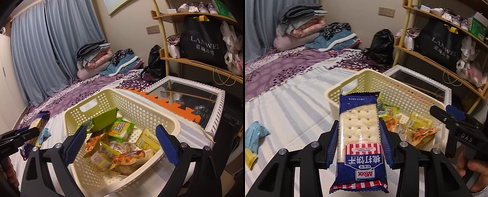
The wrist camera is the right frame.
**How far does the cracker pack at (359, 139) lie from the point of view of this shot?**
10.2 centimeters

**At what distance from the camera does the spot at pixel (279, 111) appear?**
30.6 centimeters

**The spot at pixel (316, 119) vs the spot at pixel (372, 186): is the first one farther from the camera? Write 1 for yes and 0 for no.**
1

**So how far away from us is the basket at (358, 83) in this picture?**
34.4 centimeters

